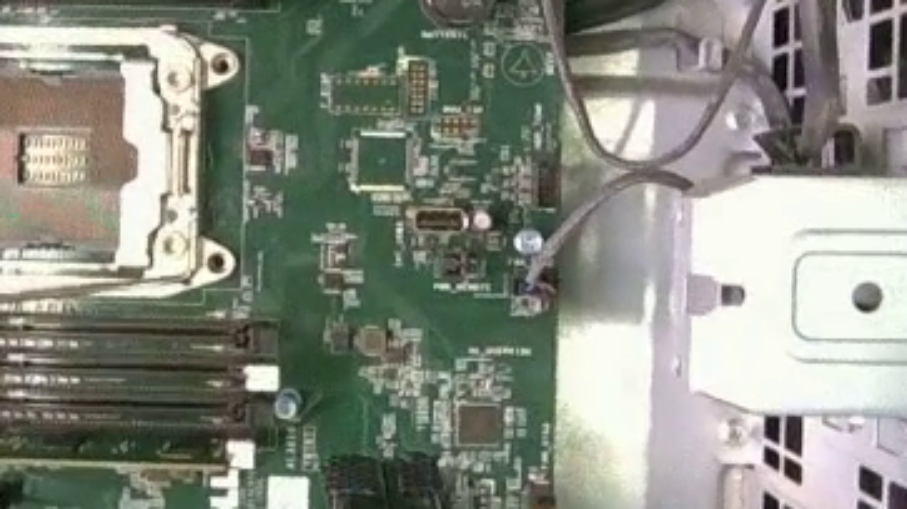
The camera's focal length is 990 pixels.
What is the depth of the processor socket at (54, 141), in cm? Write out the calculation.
Actual size ≈ 7.3 cm
Edge pixels: (52, 288), (56, 29)
Apparent size = √((56 - 52)² + (288 - 29)²) = 259 px
Depth = focal length · actual size / apparent size = 990 · 7.3 / 259 = 27.9 cm
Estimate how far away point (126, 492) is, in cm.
28.0
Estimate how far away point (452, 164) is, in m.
0.28
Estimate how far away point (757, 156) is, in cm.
29.0
